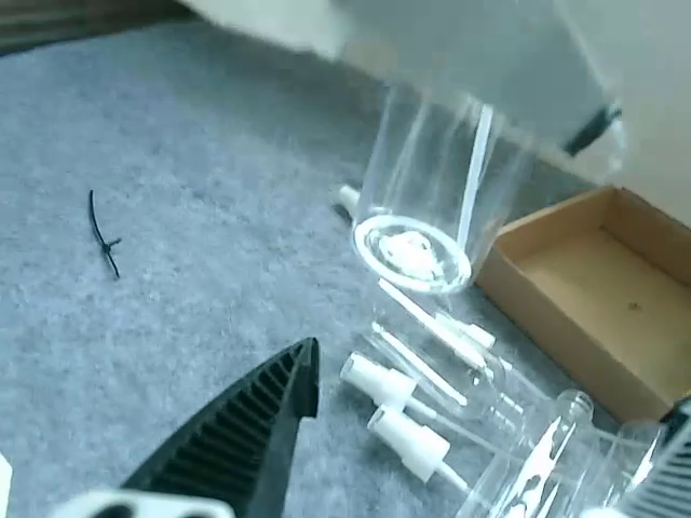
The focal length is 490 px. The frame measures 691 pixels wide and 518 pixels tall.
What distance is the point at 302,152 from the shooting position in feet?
1.586

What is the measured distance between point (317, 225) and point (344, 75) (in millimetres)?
310

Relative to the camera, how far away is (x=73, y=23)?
0.634 metres

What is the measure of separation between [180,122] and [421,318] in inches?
13.02

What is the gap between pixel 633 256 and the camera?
0.415 metres

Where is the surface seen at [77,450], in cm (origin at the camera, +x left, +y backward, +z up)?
(14.4, -25.1, -9.8)

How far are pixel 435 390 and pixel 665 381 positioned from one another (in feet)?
0.519

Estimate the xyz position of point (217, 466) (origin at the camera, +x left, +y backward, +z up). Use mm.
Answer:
(24, -85, -36)

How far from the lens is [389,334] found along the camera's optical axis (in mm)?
328

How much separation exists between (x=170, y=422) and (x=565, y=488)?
217mm

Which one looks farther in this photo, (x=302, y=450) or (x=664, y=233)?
(x=664, y=233)

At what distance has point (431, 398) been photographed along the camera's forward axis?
295 mm

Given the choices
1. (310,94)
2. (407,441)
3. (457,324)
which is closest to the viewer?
(407,441)

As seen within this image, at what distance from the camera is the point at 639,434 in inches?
11.19

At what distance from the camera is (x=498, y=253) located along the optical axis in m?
0.340

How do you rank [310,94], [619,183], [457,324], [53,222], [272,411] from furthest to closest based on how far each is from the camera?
[310,94]
[619,183]
[53,222]
[457,324]
[272,411]

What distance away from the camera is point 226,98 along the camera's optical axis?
54.7 centimetres

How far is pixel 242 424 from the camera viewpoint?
9.4 centimetres

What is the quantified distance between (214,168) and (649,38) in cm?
38.9

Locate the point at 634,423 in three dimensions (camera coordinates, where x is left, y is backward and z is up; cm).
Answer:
(-16.2, -28.6, -9.6)

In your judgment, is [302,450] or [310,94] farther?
[310,94]

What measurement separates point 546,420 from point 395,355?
98mm

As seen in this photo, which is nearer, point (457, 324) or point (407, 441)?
point (407, 441)
